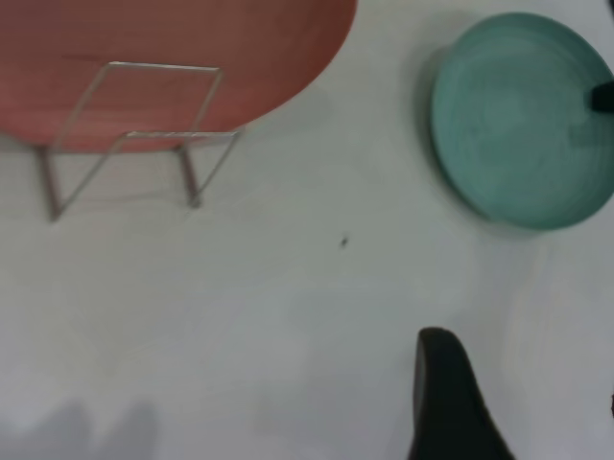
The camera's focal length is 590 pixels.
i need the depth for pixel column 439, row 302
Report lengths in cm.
Around 46.1 centimetres
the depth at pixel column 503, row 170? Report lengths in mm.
Around 529 millimetres
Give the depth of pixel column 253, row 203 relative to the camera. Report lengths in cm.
Around 40.3 centimetres
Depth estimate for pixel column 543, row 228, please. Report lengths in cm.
Around 51.1 centimetres
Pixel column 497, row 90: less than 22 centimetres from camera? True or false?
False
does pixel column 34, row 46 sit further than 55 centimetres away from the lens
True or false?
False
